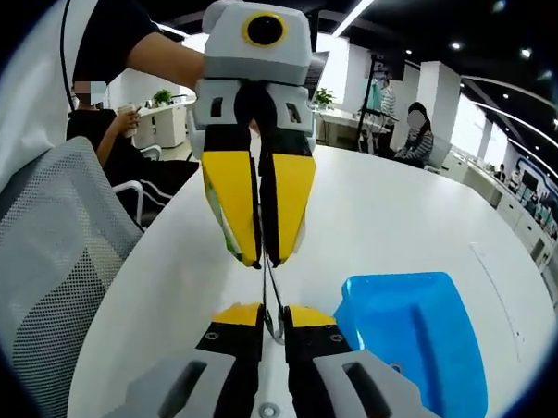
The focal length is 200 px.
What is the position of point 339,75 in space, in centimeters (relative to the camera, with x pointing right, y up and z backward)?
(128.9, 287.7, -332.3)

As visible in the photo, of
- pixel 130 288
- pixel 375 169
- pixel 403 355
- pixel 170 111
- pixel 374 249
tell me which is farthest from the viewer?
pixel 170 111

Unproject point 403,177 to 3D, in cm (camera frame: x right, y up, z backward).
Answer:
(37.5, 9.9, -49.6)

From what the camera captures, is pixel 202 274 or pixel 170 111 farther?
pixel 170 111

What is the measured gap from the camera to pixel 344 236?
249 mm

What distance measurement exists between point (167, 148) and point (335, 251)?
343.7 centimetres

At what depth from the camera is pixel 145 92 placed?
10.108ft

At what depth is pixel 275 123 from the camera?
102 mm

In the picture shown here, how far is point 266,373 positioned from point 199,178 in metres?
0.331

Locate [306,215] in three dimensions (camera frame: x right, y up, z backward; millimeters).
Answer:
(40, -9, -281)

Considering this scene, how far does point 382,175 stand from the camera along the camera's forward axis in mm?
471

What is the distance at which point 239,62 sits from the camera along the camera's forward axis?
10.5 cm

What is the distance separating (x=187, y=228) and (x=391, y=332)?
10.18 inches

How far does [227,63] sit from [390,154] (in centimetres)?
230.4

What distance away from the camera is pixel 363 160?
55.6 centimetres

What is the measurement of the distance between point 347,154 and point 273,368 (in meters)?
0.598

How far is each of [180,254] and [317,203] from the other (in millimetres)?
215

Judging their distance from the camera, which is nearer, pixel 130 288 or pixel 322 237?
pixel 130 288

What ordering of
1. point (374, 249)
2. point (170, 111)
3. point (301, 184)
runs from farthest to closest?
point (170, 111), point (374, 249), point (301, 184)

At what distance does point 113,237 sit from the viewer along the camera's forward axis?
17.5cm

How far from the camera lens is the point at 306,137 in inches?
4.13

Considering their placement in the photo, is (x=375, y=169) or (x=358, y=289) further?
(x=375, y=169)

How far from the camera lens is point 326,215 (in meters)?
0.285
